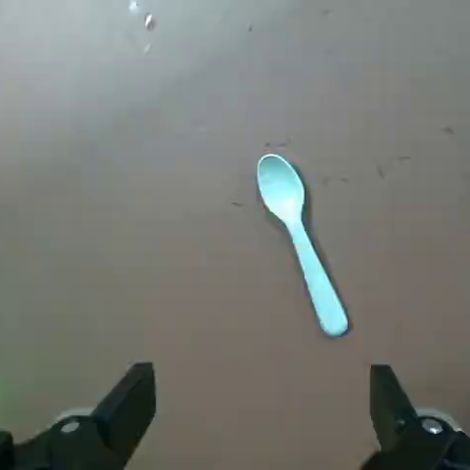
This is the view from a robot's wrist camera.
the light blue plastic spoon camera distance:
291 mm
